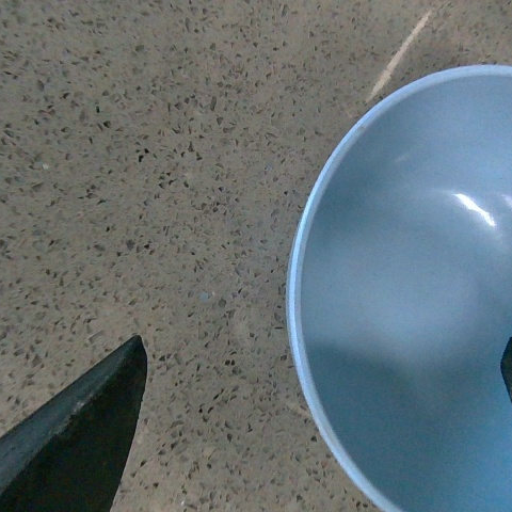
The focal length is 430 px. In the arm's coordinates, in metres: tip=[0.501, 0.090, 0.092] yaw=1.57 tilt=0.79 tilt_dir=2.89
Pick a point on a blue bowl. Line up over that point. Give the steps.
Blue bowl: pixel (459, 229)
Going straight down, the gripper lands at: (264, 355)
Offset right in the image: about 0.075 m
Offset up in the image: about 0.051 m
Image right, in the arm's axes = (cos(yaw), sin(yaw)) = (cos(1.57), sin(1.57)) = (0.001, 1.000)
Image up, in the arm's axes = (-sin(yaw), cos(yaw)) = (-1.000, 0.001)
Move = offset right * image right + offset up * image up = 0.075 * (0.001, 1.000) + 0.051 * (-1.000, 0.001) = (-0.051, 0.075) m
Target = tip + move = (0.501, 0.090) + (-0.051, 0.075) = (0.450, 0.165) m
Length of the move = sqrt((-0.051)^2 + 0.075^2) = 0.091 m
Already lined up (within 0.02 m)? 0.091 >= 0.02, so no
